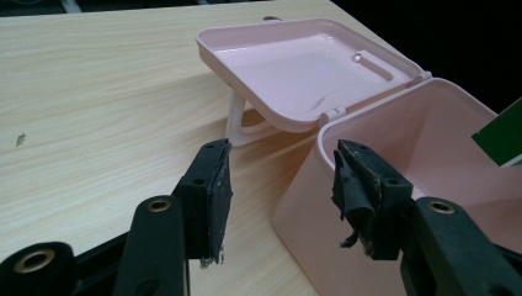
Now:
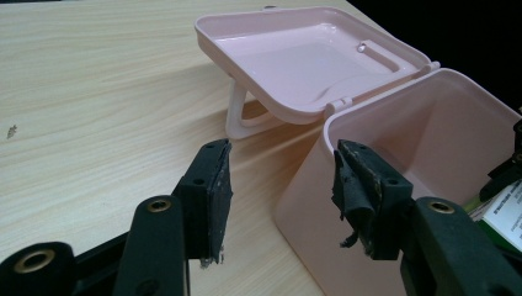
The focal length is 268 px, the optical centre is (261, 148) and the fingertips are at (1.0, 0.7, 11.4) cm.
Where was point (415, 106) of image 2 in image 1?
[409, 114]
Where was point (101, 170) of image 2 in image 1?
[106, 177]
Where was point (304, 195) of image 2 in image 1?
[301, 200]
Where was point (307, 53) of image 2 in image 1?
[304, 63]
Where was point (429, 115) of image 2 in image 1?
[422, 123]
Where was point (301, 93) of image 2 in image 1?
[297, 102]
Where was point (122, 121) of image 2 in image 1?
[126, 129]
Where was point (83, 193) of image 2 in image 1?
[88, 198]
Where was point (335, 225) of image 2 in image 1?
[333, 227]
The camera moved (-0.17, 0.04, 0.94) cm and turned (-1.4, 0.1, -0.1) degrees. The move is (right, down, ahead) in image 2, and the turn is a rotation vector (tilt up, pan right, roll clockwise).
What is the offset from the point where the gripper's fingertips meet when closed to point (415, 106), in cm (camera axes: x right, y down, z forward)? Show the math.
Same point in image 1: (409, 114)
Lens distortion: small
Corrected for the turn = (409, 114) rotated by (1.4, -0.1, 0.1) degrees = (409, 108)
Parallax in x = 409 - 415 = -6 px, too small to triangulate
Depth by eye ≈ 28.1 cm
Right of the camera ≈ 16.3 cm
Down from the camera ≈ -4.4 cm
Offset = (right, down, depth) - fingertips = (16.3, -4.4, 28.1) - (1.0, 0.7, 11.4) = (15.3, -5.1, 16.7) cm
Is that point where the fingertips would close? no
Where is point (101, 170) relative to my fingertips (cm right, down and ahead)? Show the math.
Same point in image 1: (106, 177)
Lens distortion: small
Corrected for the turn = (106, 177) rotated by (1.4, -0.1, 0.1) degrees = (106, 170)
Parallax in x = 106 - 101 = 5 px, too small to triangulate
Depth by eye ≈ 24.6 cm
Right of the camera = (x - centre x) × depth / focal length = (101 - 261) × 24.6 / 268 = -14.7 cm
Down from the camera = (y - centre y) × depth / focal length = (170 - 148) × 24.6 / 268 = 2.0 cm
Offset = (right, down, depth) - fingertips = (-14.7, 2.0, 24.6) - (1.0, 0.7, 11.4) = (-15.7, 1.3, 13.2) cm
Is that point where the fingertips would close? no
